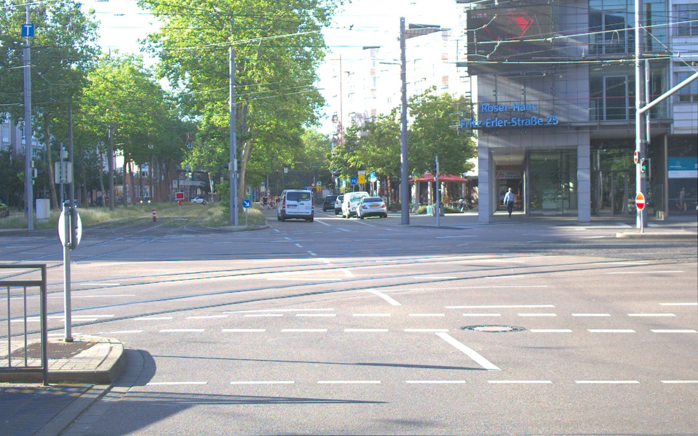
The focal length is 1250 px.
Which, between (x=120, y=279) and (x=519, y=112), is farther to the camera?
(x=519, y=112)

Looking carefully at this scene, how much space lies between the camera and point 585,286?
67.2 ft

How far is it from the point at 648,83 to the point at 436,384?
50288 mm

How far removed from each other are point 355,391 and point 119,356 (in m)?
2.55

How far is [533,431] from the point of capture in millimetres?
8198

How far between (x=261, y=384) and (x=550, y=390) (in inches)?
92.1

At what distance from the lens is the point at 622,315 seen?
16.2m

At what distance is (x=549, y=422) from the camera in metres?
8.55

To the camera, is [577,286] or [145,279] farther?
[145,279]

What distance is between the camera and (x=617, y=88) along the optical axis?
62510mm

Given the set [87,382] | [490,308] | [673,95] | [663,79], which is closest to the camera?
[87,382]

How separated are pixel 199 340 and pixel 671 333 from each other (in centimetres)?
532

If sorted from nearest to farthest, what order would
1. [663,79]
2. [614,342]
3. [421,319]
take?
[614,342] < [421,319] < [663,79]

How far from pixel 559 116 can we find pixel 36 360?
5317 centimetres

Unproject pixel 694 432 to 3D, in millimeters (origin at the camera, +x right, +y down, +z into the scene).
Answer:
(2271, 1419, 8120)

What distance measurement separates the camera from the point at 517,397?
31.3 ft

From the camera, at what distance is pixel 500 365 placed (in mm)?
11481

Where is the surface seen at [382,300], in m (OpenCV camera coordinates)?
(0.52, 1.27, 18.32)

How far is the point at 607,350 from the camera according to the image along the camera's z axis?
12589 mm

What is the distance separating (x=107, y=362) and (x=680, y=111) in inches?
2143

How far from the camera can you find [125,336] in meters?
13.9

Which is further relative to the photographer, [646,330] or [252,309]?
[252,309]

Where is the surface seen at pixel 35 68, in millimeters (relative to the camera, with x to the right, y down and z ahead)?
(-18171, -8433, 72837)
